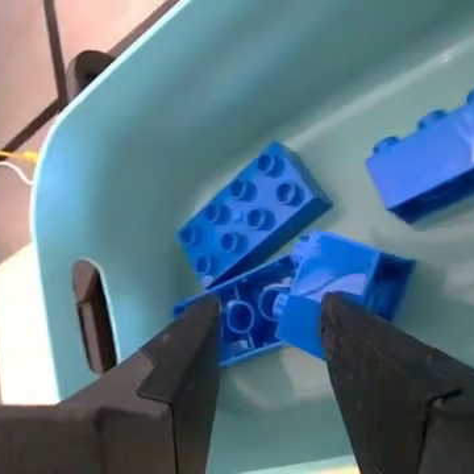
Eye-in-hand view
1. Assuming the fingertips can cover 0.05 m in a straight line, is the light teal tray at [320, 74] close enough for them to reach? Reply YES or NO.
NO
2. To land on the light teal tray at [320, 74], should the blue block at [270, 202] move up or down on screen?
up
